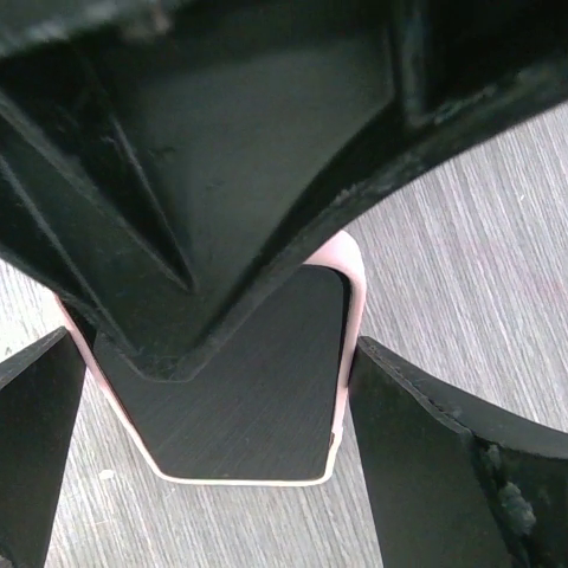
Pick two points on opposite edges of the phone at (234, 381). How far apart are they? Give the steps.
True size ≈ 7.2 cm
Edges: (115, 411), (353, 352)
Apparent size = √((353 − 115)² + (411 − 352)²) = 245 px
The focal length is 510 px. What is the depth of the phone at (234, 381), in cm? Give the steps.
Depth = focal length × true size ÷ apparent size = 510 × 7.2 ÷ 245 = 15.0 cm
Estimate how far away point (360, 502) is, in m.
0.245
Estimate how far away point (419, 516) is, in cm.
9.3
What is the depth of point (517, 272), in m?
0.269
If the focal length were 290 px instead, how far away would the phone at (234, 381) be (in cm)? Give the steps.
Depth = focal length × true size ÷ apparent size = 290 × 7.2 ÷ 245 = 8.5 cm
